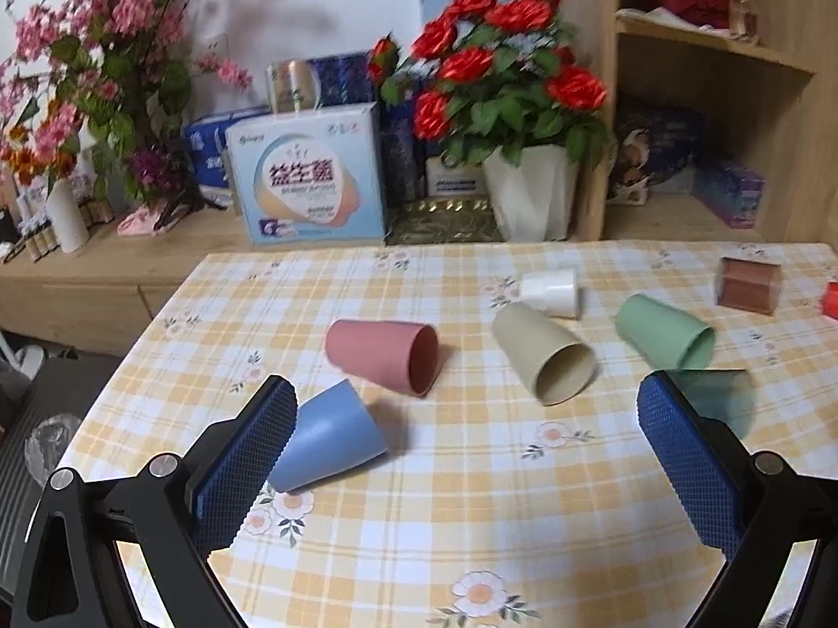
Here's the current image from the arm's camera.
quick one: does the green cup at pixel (671,339) move right or left to get to the beige cup at pixel (519,336)?

left

Toward which side of the image, left or right, must the white cup at pixel (549,292) move to be horizontally centred?

left

In the robot's view, is the beige cup at pixel (519,336) wider than 4.7 centimeters? Yes or no?

yes

